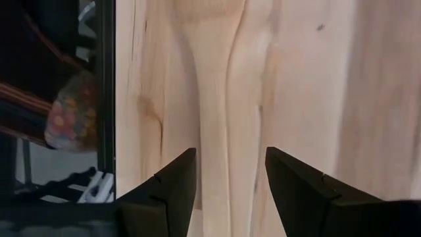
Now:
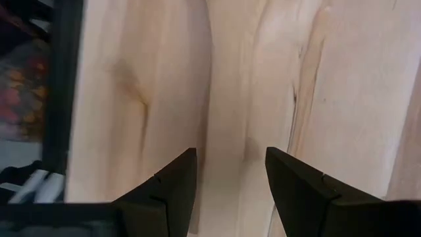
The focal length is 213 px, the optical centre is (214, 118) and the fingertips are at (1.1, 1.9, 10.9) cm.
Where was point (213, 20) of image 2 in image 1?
[198, 64]
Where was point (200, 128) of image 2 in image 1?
[197, 134]
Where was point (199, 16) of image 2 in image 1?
[188, 61]
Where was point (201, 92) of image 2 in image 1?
[195, 110]
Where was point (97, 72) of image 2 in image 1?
[127, 101]
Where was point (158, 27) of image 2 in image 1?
[163, 70]
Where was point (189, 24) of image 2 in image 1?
[183, 67]
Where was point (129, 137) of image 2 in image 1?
[152, 145]
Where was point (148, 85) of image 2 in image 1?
[161, 109]
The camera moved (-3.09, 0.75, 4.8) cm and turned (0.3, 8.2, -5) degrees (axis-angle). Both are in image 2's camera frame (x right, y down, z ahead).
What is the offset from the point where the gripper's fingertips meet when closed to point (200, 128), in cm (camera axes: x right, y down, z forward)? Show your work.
In image 1: (197, 134)
Lens distortion: small
Without the rotation = (197, 134) rotated by (-0.3, -8.2, 5) degrees = (164, 133)
Shift in x = 164 − 200 = -36 px
Pixels from centre = 164 − 214 = -50 px
Depth = (focal length × move right − pixels from centre × move ahead) ÷ shift = (213 × (-3.09) − (-50) × 4.8) ÷ (-36) = (-658.17 − (-240)) ÷ (-36) = -418.17 ÷ (-36) = 11.6 cm
Right of the camera = (x − centre x) × depth ÷ focal length = (200 − 214) × 11.6 ÷ 213 = -0.8 cm
Down from the camera = (y − centre y) × depth ÷ focal length = (128 − 118) × 11.6 ÷ 213 = 0.5 cm
From the fingertips = (right, down, depth) − fingertips = (-0.8, 0.5, 11.6) − (1.1, 1.9, 10.9) = (-1.9, -1.4, 0.7) cm
Between the fingers? maybe
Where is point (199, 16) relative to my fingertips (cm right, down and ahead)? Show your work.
In image 1: (188, 61)
Lens distortion: small
Without the rotation = (188, 61) rotated by (-0.3, -8.2, 5) degrees = (162, 57)
Shift in y = 57 − 16 = 41 px
Pixels from centre = 57 − 118 = -61 px
Depth = (focal length × move down − pixels from centre × move ahead) ÷ shift = (213 × 0.75 − (-61) × 4.8) ÷ 41 = (159.75 − (-292.8)) ÷ 41 = 452.55 ÷ 41 = 11.0 cm
Right of the camera = (x − centre x) × depth ÷ focal length = (199 − 214) × 11.0 ÷ 213 = -0.8 cm
Down from the camera = (y − centre y) × depth ÷ focal length = (16 − 118) × 11.0 ÷ 213 = -5.3 cm
From the fingertips = (right, down, depth) − fingertips = (-0.8, -5.3, 11.0) − (1.1, 1.9, 10.9) = (-1.9, -7.2, 0.1) cm
Between the fingers? no
